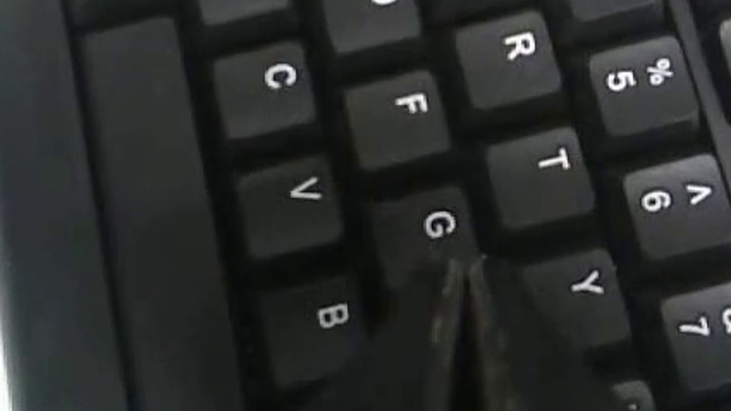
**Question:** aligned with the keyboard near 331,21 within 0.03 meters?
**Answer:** No.

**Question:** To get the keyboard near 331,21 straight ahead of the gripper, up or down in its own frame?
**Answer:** Up.

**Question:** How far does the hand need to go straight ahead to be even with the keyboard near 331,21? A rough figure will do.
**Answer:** 3 centimeters.

